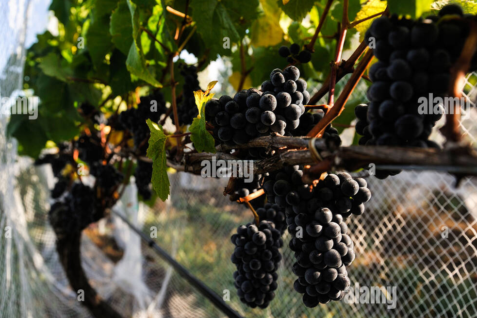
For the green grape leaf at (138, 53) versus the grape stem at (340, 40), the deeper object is the green grape leaf.
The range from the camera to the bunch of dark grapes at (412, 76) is 34 cm.
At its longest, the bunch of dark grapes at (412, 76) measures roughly 15 cm.
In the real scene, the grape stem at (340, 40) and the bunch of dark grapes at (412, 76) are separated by 16 cm, point to point.
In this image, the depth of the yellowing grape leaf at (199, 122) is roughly 48 cm.
